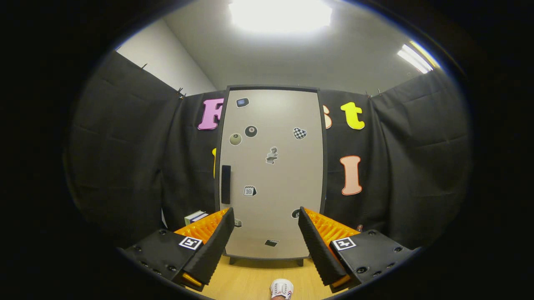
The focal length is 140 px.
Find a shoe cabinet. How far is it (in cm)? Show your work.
Pixel: (271, 175)
Edges: (217, 172), (326, 173)
Span in the image = sqrt((326 - 217)^2 + (173 - 172)^2) = 109 px
Actual span: about 37.1 cm
Depth = focal length * actual span / span in the image = 140 * 37.1 / 109 = 47.7 cm
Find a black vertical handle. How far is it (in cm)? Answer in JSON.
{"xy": [225, 184], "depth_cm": 42.7}
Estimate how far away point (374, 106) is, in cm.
84.6
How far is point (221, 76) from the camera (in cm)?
204.6
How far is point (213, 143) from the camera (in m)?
0.90
